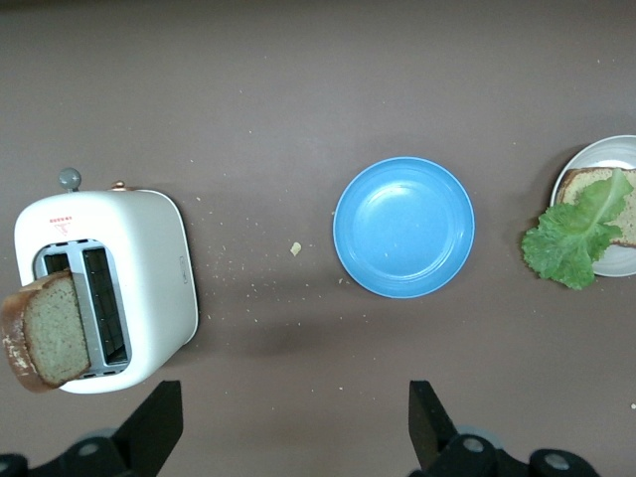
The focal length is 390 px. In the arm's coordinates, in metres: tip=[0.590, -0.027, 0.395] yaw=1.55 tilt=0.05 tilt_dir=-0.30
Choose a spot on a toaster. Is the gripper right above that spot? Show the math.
Toaster: at (148, 268)
Where the gripper would land: (318, 248)
Gap right in the image: about -0.185 m
Gap up in the image: about 0.002 m
Image right, in the arm's axes = (cos(yaw), sin(yaw)) = (cos(1.55), sin(1.55)) = (0.021, 1.000)
Image up, in the arm's axes = (-sin(yaw), cos(yaw)) = (-1.000, 0.021)
Move = gap right * image right + gap up * image up = -0.185 * (0.021, 1.000) + 0.002 * (-1.000, 0.021) = (-0.006, -0.185) m
Goal = tip + move = (0.590, -0.027) + (-0.006, -0.185) = (0.584, -0.212) m
Length of the move = sqrt((-0.006)^2 + (-0.185)^2) = 0.185 m
Lined up (within 0.02 m)? 0.185 >= 0.02, so no
